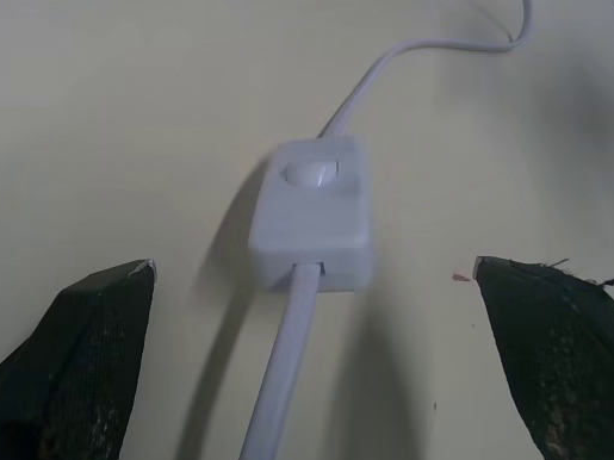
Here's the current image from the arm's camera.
[INFO] depth at pixel 519,374: 8.6 centimeters
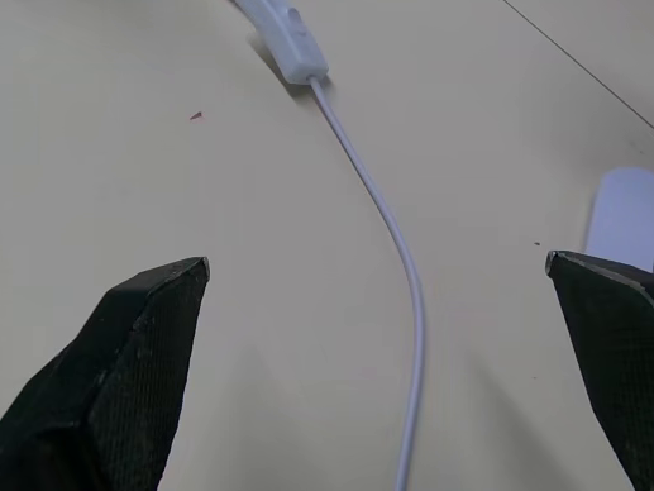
[INFO] depth at pixel 577,89: 28.9 centimeters
